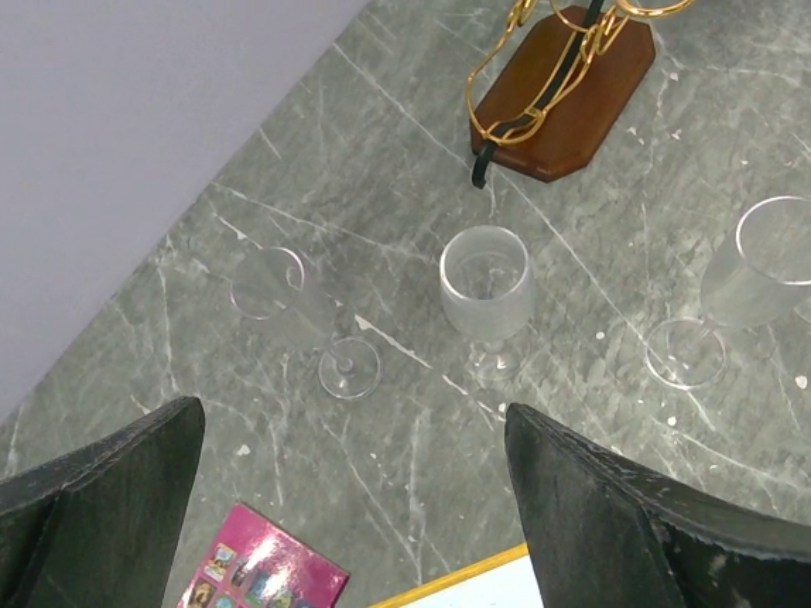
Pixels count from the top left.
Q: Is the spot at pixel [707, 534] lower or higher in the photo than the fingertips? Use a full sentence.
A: In the photo, the spot at pixel [707, 534] appears lower than the fingertips.
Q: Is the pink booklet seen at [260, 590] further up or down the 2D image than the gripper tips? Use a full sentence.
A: In the 2D image, the pink booklet seen at [260, 590] appears further down.
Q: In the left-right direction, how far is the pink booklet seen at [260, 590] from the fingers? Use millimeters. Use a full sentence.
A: The left/right gap between the gripper fingers and the pink booklet seen at [260, 590] measures 92 millimeters to the left.
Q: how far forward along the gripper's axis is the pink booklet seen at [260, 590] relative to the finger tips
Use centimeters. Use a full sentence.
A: The forward distance from the fingertips along the tool axis to the pink booklet seen at [260, 590] is 7.1 centimeters.
